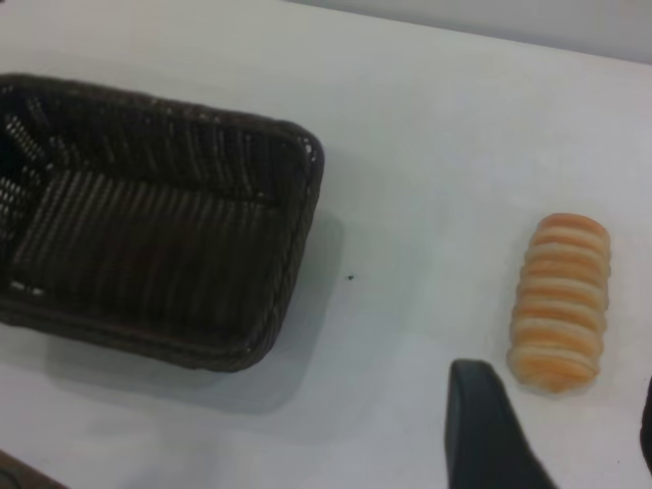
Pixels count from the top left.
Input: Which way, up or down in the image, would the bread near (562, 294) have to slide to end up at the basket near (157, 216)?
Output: up
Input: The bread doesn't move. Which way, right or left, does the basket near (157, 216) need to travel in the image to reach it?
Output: right
